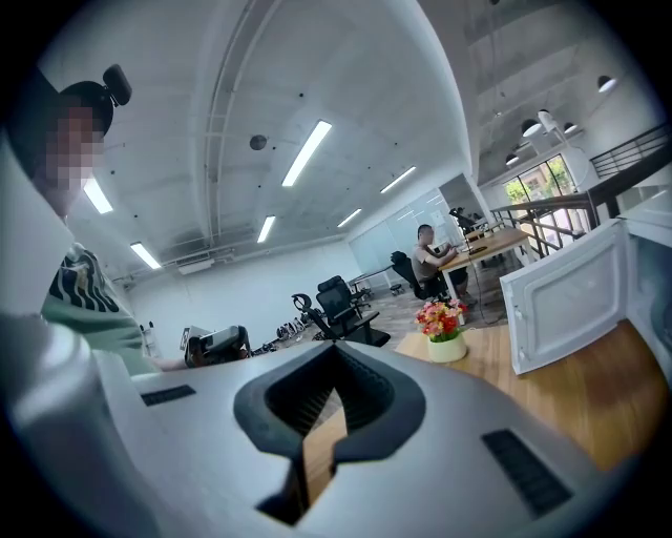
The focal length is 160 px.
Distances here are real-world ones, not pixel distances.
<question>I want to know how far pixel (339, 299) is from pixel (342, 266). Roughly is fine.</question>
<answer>3.9 m</answer>
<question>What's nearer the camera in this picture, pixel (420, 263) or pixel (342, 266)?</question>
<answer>Pixel (420, 263)</answer>
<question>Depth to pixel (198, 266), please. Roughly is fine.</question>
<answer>3.3 m</answer>
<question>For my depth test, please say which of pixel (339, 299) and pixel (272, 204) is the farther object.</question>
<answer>Pixel (272, 204)</answer>
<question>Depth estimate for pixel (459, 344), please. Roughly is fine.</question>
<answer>0.4 m</answer>
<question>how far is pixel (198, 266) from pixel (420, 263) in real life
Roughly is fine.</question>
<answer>4.9 m</answer>
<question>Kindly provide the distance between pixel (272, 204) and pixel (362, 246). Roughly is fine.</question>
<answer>3.9 m</answer>
